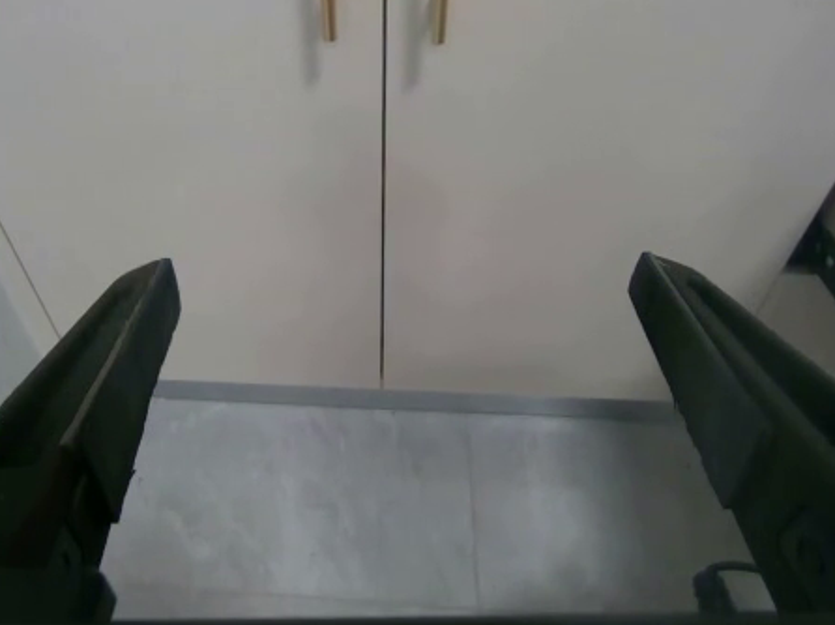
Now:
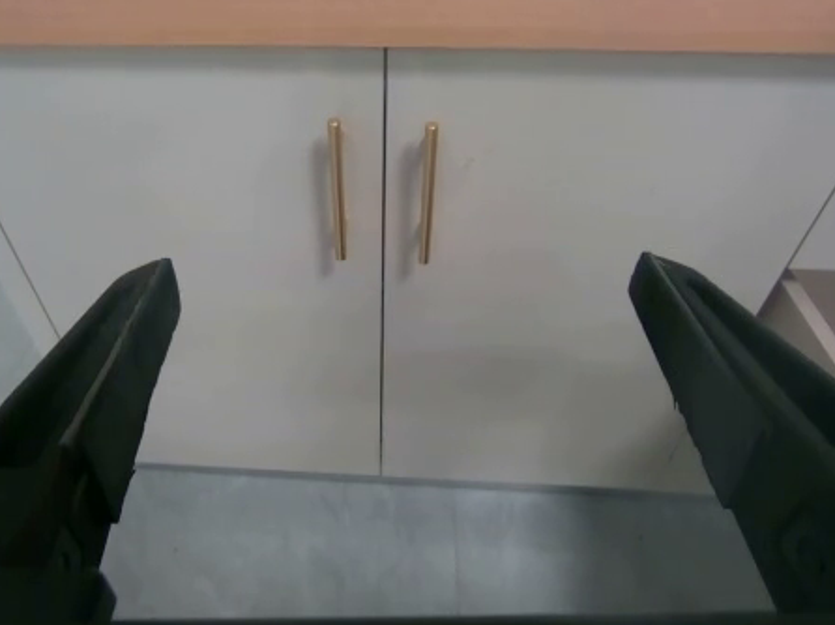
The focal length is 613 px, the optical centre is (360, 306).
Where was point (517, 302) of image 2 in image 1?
[554, 119]
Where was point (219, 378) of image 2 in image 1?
[185, 248]
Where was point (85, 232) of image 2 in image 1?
[1, 17]
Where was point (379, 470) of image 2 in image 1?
[380, 384]
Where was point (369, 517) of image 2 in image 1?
[368, 444]
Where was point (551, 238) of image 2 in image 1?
[602, 12]
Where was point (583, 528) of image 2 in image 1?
[617, 456]
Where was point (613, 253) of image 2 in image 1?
[681, 36]
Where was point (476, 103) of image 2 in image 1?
out of view
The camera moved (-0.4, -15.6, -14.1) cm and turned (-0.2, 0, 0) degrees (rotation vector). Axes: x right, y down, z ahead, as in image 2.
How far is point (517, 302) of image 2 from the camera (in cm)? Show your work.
Match in image 1: (554, 119)
Lens distortion: small
Without the rotation = (554, 119) rotated by (0.2, 0, 0) degrees = (554, 117)
Shift in y = 117 - 302 = -185 px
Pixels from centre = 117 - 306 = -189 px
Depth = (focal length * move down - pixels from centre * move ahead) / shift = (613 * (-15.6) - (-189) * (-14.1)) / (-185) = (-9562.8 - 2664.9) / (-185) = -12227.7 / (-185) = 66.1 cm
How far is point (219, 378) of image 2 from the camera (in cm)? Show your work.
Match in image 1: (185, 248)
Lens distortion: small
Without the rotation = (185, 248) rotated by (0.2, 0, 0) degrees = (185, 246)
Shift in y = 246 - 378 = -132 px
Pixels from centre = 246 - 306 = -60 px
Depth = (focal length * move down - pixels from centre * move ahead) / shift = (613 * (-15.6) - (-60) * (-14.1)) / (-132) = (-9562.8 - 846) / (-132) = -10408.8 / (-132) = 78.9 cm
